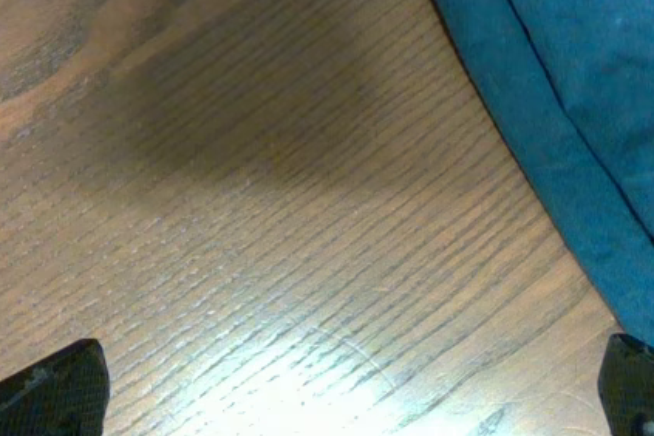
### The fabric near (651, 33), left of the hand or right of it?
Confirmed: right.

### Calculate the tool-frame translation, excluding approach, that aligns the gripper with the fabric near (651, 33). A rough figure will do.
It's 0.11 m right and 0.05 m up.

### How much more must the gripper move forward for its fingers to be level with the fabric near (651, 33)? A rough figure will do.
0.12 m forward.

